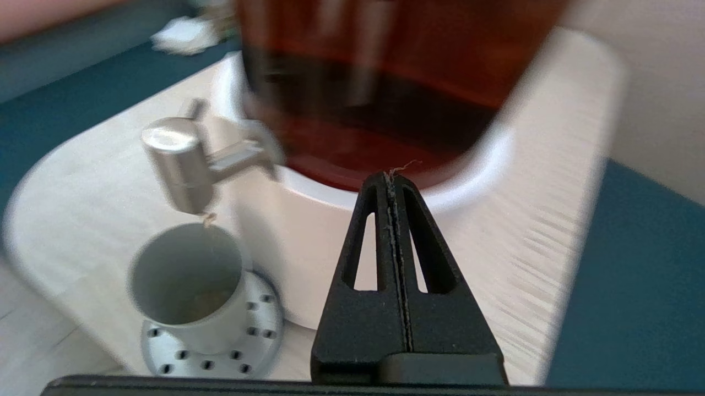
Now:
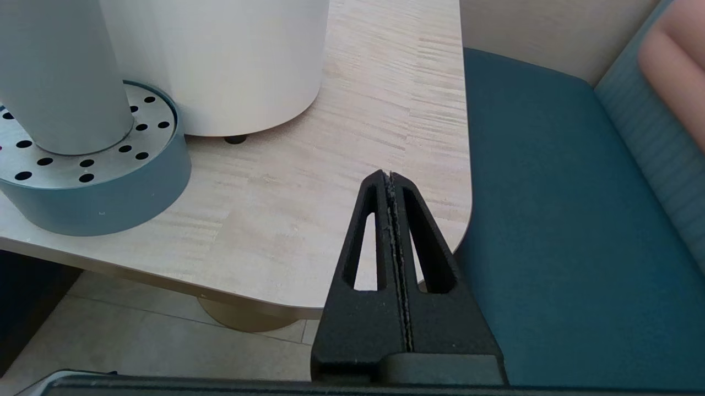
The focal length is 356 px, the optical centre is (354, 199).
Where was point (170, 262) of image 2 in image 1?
out of view
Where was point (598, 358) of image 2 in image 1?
out of view
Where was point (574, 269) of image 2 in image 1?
out of view
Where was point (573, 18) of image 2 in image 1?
out of view
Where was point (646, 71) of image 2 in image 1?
out of view
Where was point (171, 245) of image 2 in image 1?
out of view
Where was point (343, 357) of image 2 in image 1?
on the gripper
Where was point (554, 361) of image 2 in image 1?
out of view
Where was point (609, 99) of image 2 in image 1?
out of view
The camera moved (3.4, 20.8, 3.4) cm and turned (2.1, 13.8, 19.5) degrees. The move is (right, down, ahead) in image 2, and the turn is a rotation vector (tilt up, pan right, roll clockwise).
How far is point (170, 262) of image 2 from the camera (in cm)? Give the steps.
Same point in image 1: out of view, so can't triangulate
Depth by eye: about 22.5 cm
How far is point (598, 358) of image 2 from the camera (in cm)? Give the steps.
Same point in image 1: out of view, so can't triangulate
Depth by eye: about 51.9 cm
